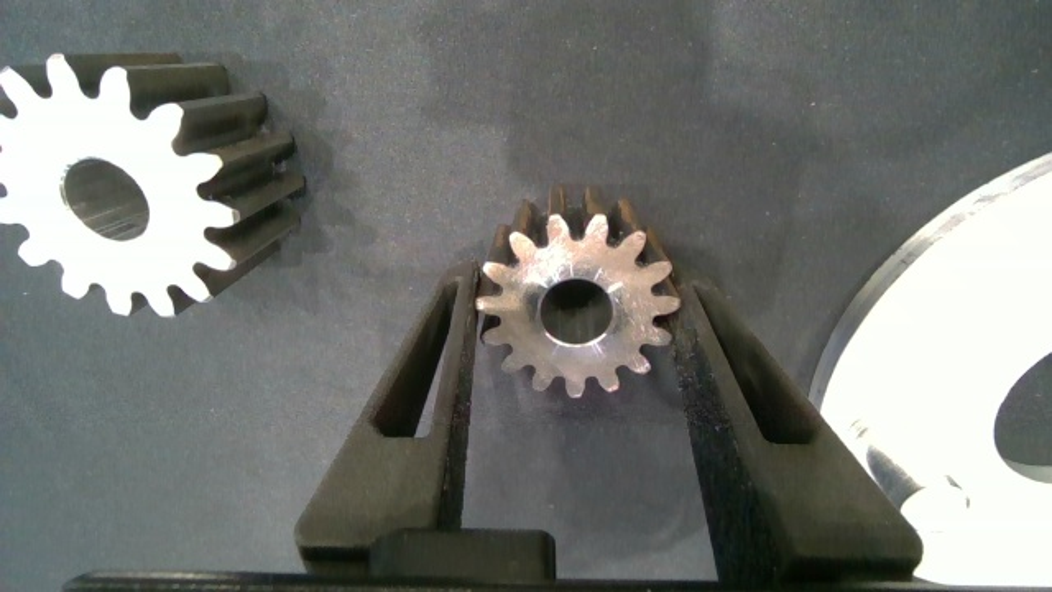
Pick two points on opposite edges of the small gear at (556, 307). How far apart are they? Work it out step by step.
Real span ≈ 3.9 cm
Endpoints: (504, 345), (652, 240)
Apparent span = sqrt((652 - 504)^2 + (345 - 240)^2) = 181 px
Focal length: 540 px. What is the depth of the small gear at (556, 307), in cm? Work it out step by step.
Distance from the camera = focal length * real span / apparent span = 540 * 3.9 / 181 = 11.6 cm
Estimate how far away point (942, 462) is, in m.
0.146
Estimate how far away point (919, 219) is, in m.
0.124
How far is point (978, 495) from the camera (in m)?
0.151
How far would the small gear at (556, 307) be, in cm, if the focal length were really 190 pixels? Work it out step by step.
Distance from the camera = focal length * real span / apparent span = 190 * 3.9 / 181 = 4.1 cm
